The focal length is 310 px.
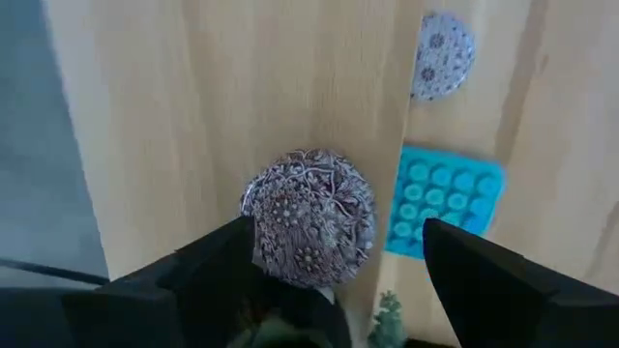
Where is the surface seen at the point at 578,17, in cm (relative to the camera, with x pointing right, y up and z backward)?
(19.3, 11.5, -22.5)

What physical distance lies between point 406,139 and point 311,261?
7.69 inches

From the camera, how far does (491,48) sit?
244 mm

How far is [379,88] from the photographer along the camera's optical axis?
5.39 inches

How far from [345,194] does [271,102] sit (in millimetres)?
61

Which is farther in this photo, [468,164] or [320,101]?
[468,164]

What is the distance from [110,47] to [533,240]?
36.3cm

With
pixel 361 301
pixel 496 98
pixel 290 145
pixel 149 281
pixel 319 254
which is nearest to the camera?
pixel 149 281

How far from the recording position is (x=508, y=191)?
0.283m

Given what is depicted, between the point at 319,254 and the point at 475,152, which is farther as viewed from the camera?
the point at 475,152

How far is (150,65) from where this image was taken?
6.16 inches

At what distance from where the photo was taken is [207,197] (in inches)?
7.06

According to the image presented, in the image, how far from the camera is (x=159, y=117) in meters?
0.167

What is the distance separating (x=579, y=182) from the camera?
26.6 centimetres

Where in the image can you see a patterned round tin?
(311, 215)

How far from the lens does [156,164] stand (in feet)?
0.588

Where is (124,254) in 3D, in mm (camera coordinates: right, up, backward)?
(-130, -54, -215)

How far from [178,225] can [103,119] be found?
75 millimetres
